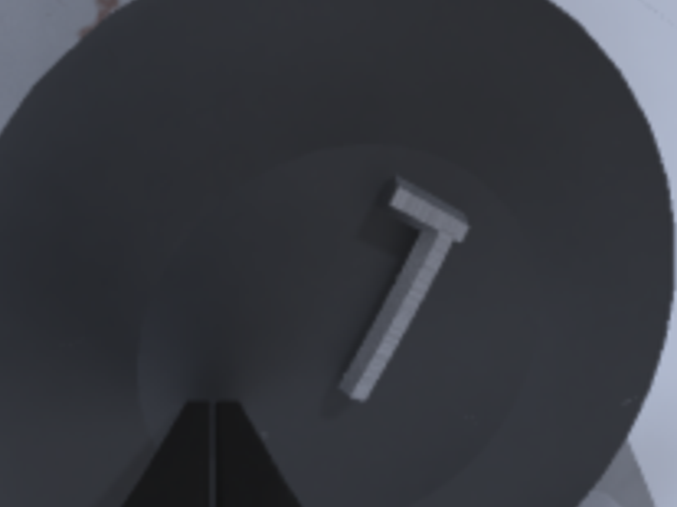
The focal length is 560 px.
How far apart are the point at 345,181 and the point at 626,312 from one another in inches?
3.38

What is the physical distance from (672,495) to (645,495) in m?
0.03

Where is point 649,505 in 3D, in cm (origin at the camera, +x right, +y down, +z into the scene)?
(14.4, 10.1, 20.5)

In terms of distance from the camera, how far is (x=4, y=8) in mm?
85

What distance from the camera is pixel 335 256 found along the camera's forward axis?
11.7cm

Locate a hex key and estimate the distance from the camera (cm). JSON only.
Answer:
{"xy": [410, 276], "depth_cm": 11.8}

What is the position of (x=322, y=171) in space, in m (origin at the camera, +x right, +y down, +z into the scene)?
(-0.003, -0.016, 0.111)

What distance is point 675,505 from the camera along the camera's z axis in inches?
8.55

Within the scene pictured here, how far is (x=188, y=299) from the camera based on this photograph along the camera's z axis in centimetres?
10.9

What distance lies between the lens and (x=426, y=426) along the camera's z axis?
139 millimetres

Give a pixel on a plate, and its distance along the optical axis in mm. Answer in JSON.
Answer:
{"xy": [286, 256], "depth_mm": 113}

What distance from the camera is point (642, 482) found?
195mm

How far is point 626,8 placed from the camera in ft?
0.43

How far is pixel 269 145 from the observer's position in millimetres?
104
